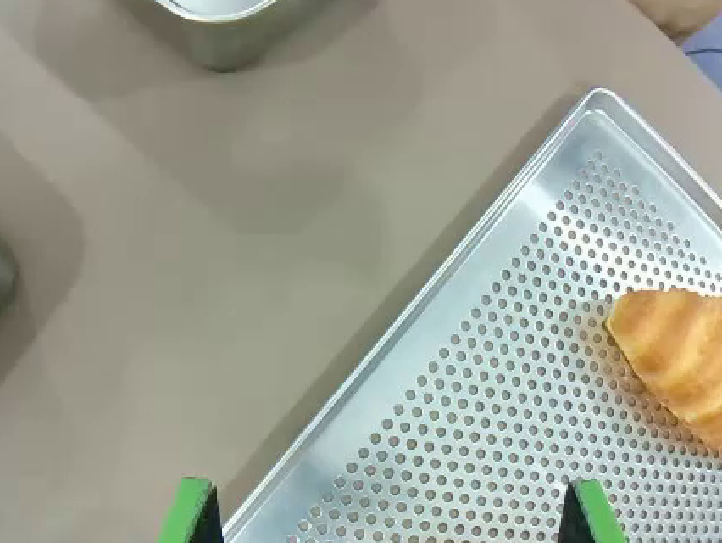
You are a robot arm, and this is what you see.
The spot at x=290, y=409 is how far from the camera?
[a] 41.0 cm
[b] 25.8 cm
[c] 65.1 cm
[b]
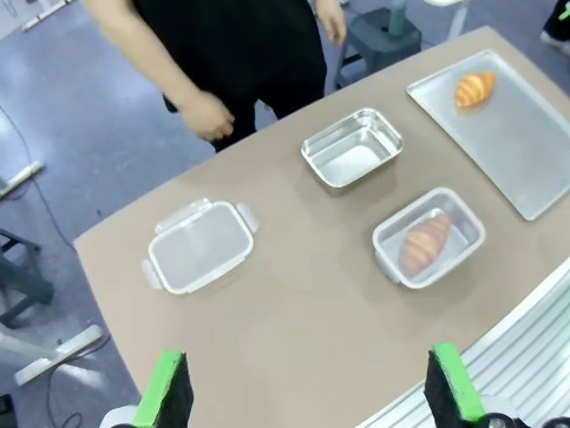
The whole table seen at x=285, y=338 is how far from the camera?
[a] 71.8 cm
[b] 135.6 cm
[a]
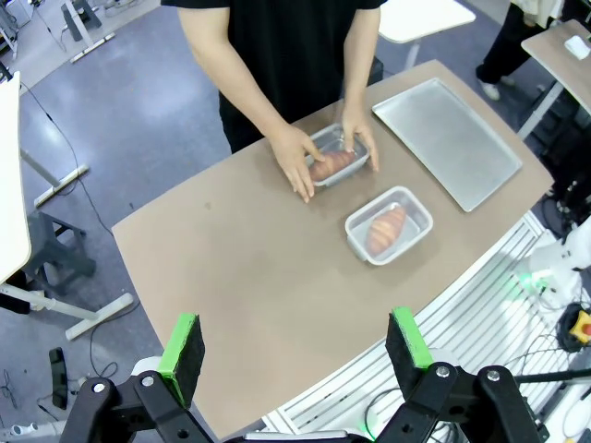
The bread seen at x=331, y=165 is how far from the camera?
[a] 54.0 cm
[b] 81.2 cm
[b]
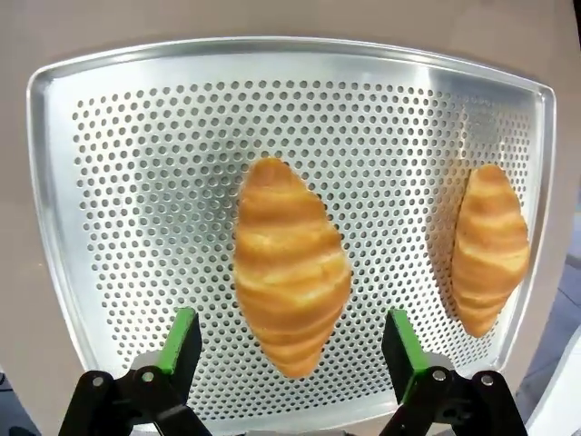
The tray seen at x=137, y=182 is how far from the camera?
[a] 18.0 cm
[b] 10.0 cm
[a]
